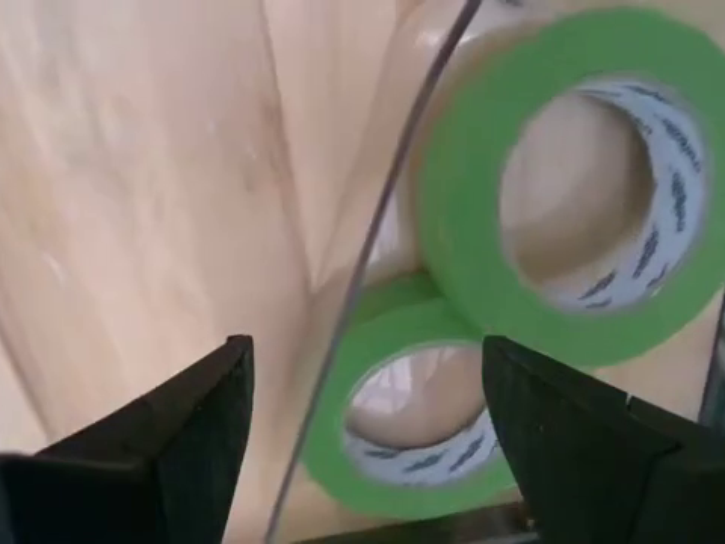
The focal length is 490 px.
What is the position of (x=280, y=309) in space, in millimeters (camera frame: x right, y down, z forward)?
(-37, 16, 215)

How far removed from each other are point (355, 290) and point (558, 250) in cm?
9.3

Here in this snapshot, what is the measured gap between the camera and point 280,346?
222 millimetres

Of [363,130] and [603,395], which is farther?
[363,130]

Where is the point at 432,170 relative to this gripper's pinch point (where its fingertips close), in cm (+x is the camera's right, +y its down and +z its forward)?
(2.1, -5.4, 5.7)

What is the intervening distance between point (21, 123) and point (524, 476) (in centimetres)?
19.6

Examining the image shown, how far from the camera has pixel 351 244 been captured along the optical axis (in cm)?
20.8

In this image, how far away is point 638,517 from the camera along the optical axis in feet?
0.208

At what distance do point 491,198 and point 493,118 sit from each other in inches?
1.00

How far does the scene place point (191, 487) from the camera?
2.69 inches

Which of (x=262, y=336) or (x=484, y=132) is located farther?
(x=262, y=336)

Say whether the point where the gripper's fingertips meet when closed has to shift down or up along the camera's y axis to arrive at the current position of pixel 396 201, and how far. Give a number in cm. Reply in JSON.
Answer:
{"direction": "up", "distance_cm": 4.9}

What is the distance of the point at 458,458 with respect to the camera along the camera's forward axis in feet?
0.763

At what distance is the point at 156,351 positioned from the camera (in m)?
0.213

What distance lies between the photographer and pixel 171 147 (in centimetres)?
18.1

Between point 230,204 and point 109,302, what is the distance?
0.068 m

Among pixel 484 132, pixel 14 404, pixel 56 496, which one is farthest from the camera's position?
pixel 14 404

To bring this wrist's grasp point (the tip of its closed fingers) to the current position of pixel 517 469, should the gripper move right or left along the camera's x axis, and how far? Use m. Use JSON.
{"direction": "right", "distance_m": 0.027}

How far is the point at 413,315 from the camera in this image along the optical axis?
19.3cm

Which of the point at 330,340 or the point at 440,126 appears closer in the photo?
the point at 440,126

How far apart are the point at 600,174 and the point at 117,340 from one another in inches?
8.69

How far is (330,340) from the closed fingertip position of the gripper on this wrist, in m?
0.098

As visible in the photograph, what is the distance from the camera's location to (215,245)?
7.83 inches

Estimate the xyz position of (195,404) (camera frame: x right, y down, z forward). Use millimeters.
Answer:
(-25, 20, 71)

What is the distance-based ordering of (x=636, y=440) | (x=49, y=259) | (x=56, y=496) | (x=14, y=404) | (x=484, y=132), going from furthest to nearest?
1. (x=14, y=404)
2. (x=49, y=259)
3. (x=484, y=132)
4. (x=636, y=440)
5. (x=56, y=496)

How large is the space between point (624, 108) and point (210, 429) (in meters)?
0.172

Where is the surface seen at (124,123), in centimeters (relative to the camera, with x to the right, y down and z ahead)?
(-8.8, -5.5, 17.5)
